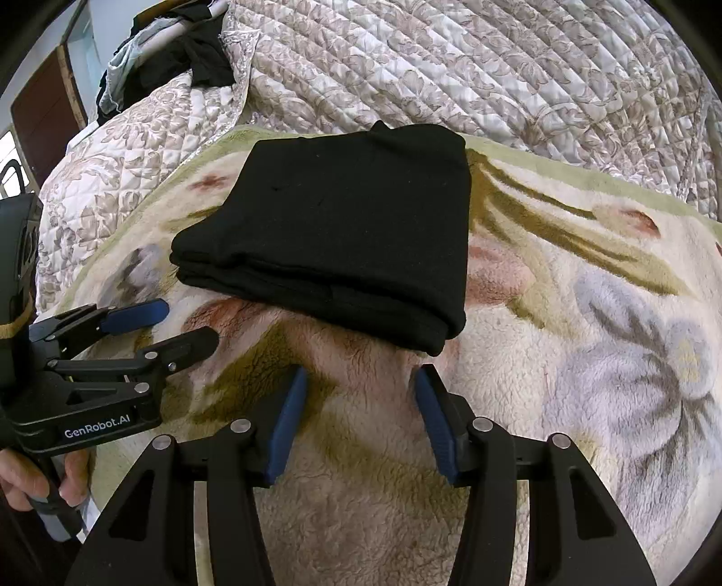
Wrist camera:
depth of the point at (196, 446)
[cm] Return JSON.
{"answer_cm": 6.7}
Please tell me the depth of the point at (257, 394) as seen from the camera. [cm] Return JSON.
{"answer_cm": 11.7}
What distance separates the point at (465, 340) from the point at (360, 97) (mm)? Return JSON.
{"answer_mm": 384}
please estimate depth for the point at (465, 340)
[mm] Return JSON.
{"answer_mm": 127}
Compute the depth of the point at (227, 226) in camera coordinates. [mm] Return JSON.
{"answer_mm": 174}
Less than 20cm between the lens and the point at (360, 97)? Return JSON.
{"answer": false}
